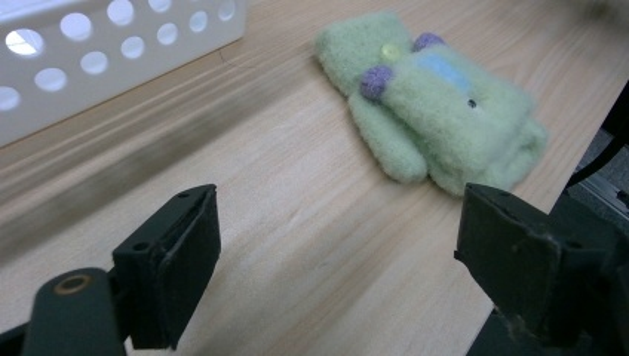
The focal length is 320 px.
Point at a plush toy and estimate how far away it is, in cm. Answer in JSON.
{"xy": [448, 128], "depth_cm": 13.0}
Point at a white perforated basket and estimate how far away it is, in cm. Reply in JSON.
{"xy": [83, 48], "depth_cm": 10.8}
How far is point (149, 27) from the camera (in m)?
0.121
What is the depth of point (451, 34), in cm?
20.9
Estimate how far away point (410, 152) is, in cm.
13.9
